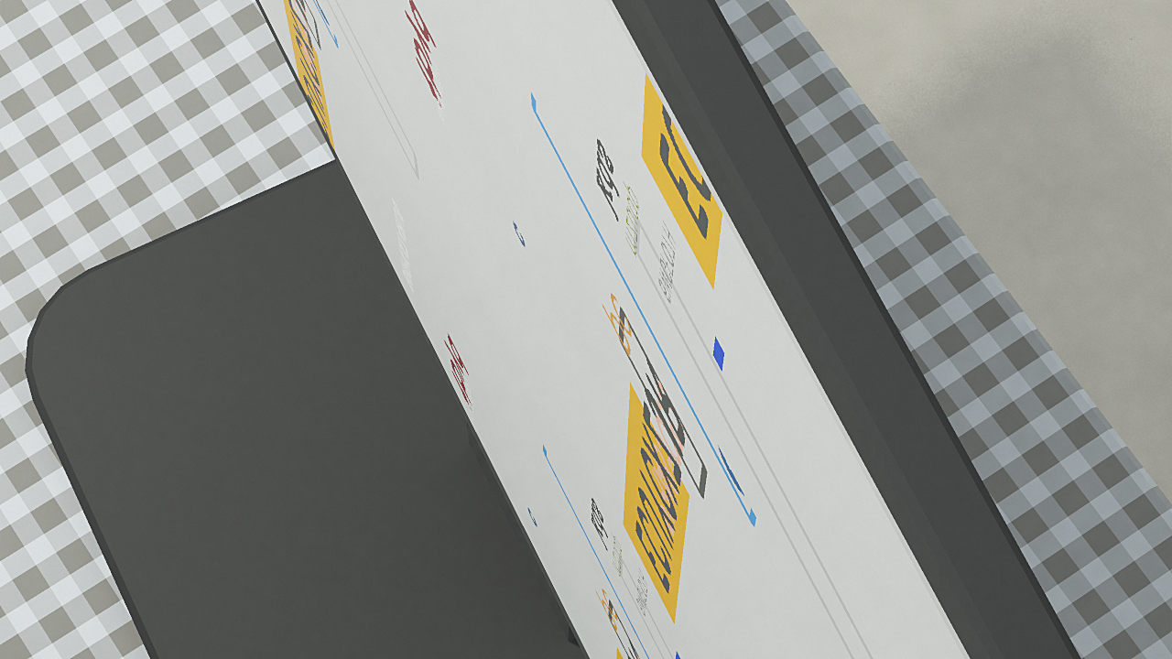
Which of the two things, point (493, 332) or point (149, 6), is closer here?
point (493, 332)

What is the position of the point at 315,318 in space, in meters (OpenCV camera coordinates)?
(-0.066, -0.003, 0.772)

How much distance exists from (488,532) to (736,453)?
1.225ft

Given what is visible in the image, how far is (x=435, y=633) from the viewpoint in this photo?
0.745 meters

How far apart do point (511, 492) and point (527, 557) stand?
0.121 meters

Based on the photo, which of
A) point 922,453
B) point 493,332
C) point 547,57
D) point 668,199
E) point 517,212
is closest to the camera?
point 922,453

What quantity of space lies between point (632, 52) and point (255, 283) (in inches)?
17.46

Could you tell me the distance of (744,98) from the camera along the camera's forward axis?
0.327 m

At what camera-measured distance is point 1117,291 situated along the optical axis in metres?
1.510

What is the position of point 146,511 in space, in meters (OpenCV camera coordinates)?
(-0.105, 0.044, 0.755)

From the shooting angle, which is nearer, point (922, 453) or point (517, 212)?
point (922, 453)

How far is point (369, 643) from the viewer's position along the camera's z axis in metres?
0.744

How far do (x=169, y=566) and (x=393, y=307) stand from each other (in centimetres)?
8.4

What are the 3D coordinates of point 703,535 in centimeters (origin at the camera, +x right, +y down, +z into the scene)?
(1.6, 2.8, 43.3)

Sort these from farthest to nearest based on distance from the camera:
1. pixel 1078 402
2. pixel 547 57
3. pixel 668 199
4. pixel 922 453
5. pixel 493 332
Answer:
pixel 1078 402 > pixel 493 332 > pixel 547 57 > pixel 668 199 > pixel 922 453

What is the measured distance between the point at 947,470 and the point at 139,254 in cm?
48.7

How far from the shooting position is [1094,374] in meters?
1.496

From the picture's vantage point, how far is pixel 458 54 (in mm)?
453

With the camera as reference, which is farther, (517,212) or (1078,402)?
(1078,402)

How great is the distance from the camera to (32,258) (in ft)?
2.584

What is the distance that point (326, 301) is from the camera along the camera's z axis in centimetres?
77.3

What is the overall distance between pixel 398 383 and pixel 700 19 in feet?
1.450

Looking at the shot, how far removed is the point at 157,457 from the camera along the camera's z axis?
760 millimetres
